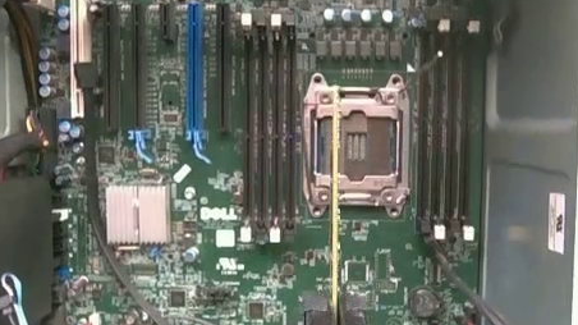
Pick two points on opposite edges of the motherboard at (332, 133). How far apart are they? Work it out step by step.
Physical size ≈ 30.1 cm
Endpoints: (59, 128), (481, 136)
Apparent size = √((481 − 59)² + (136 − 128)²) = 422 px
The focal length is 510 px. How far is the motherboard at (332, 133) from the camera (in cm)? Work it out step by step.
Distance from the camera = focal length × physical size ÷ apparent size = 510 × 30.1 ÷ 422 = 36.4 cm
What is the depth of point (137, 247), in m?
0.364
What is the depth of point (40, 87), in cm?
36.2
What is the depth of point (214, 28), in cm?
35.9
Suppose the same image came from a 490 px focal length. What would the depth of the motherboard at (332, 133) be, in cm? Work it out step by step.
Distance from the camera = focal length × physical size ÷ apparent size = 490 × 30.1 ÷ 422 = 35.0 cm
